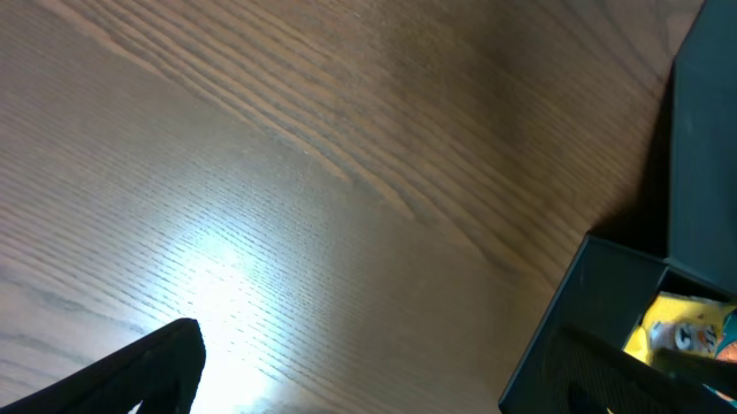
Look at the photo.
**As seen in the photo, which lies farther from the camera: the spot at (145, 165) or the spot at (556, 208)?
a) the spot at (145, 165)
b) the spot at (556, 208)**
b

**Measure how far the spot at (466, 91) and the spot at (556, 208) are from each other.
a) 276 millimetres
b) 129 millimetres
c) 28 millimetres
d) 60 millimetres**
b

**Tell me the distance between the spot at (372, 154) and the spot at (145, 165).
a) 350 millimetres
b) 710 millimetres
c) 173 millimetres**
c

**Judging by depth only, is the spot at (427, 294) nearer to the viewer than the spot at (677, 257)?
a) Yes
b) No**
b

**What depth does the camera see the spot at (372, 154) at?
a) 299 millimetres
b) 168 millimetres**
a

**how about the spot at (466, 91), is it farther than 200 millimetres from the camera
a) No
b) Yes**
b

